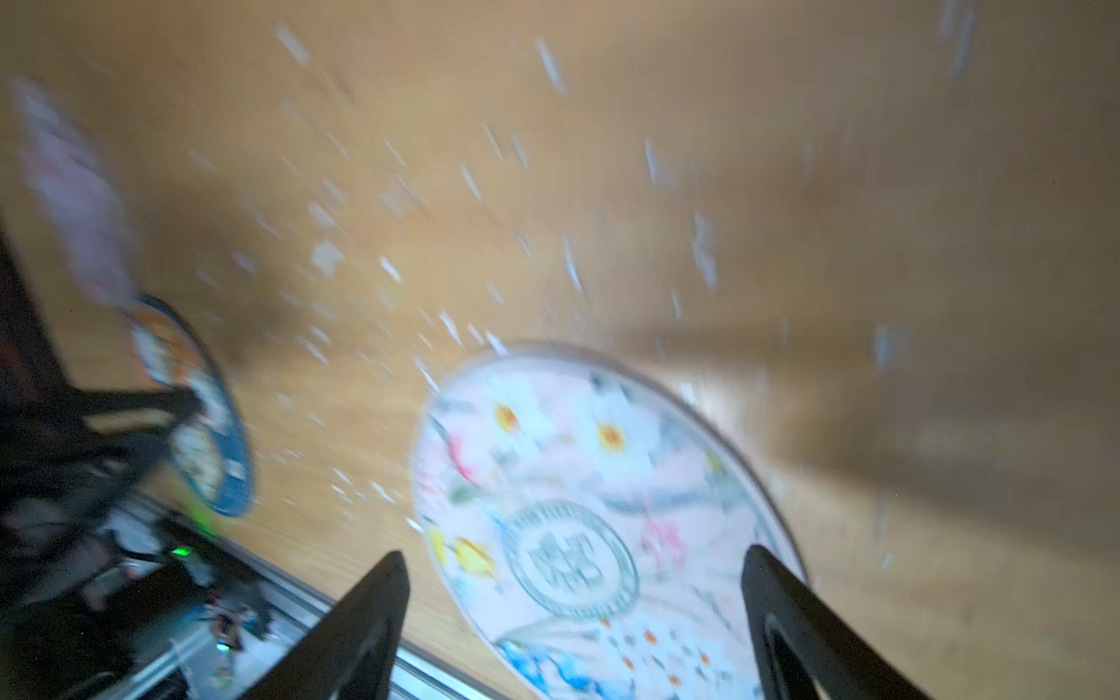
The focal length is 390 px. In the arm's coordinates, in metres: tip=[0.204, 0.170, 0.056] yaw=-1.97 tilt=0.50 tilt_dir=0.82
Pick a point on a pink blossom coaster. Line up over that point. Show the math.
Pink blossom coaster: pixel (592, 508)
Going straight down, the gripper lands at: (627, 463)
Gap right in the image ≈ -0.013 m
Gap up in the image ≈ -0.023 m
Image right, in the arm's axes = (cos(yaw), sin(yaw)) = (cos(-1.97), sin(-1.97)) = (-0.389, -0.921)
Image up, in the arm's axes = (-sin(yaw), cos(yaw)) = (0.921, -0.389)
Move = gap right × image right + gap up × image up = -0.013 × (-0.389, -0.921) + (-0.023) × (0.921, -0.389) = (-0.016, 0.021) m
New position = tip + move = (0.204, 0.170) + (-0.016, 0.021) = (0.188, 0.191) m
Length of the move = √((-0.016)² + 0.021²) = 0.026 m
Lined up to begin with (within 0.02 m)? 0.026 ≥ 0.02, so no
